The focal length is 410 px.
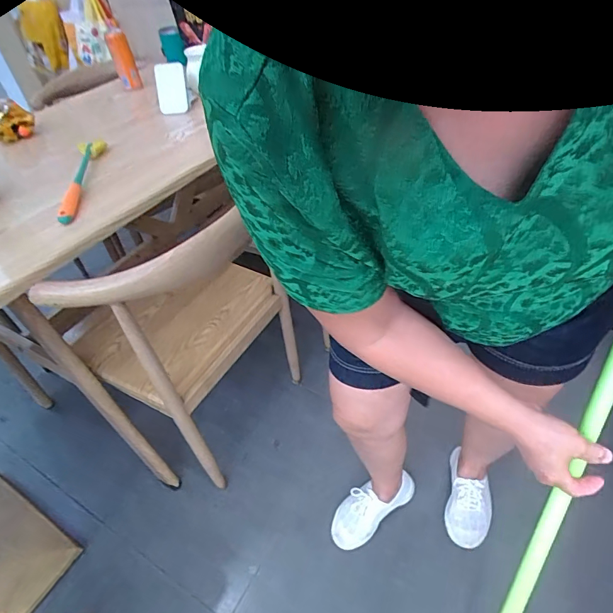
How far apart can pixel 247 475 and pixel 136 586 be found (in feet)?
1.110

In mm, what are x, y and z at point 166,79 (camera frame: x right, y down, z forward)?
(-327, -531, 959)

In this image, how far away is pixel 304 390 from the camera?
4.152 feet

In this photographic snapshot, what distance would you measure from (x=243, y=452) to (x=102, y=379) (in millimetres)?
453

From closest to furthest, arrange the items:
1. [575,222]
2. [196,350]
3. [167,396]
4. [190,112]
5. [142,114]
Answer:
1. [575,222]
2. [167,396]
3. [196,350]
4. [190,112]
5. [142,114]

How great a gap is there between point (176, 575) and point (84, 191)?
0.857m

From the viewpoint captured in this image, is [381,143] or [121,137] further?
[121,137]

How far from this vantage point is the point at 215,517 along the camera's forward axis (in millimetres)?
1034

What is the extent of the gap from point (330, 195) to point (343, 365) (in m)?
0.450

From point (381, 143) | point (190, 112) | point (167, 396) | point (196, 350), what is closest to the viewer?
point (381, 143)

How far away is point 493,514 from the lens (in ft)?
3.137

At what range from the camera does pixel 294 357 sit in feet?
3.923

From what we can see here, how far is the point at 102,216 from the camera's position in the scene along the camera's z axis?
67.1cm

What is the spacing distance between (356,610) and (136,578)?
0.501m

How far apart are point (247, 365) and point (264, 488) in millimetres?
357

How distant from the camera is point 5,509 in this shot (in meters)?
1.055

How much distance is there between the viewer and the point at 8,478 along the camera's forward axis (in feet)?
3.791

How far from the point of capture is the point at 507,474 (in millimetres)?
986

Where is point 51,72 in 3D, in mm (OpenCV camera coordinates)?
(-1036, -951, 1664)

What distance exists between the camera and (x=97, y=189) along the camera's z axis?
0.733 metres

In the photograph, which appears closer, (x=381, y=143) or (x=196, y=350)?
(x=381, y=143)

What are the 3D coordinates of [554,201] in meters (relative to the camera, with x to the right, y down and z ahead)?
(0.144, -0.061, 0.239)

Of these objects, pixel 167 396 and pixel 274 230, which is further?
pixel 167 396
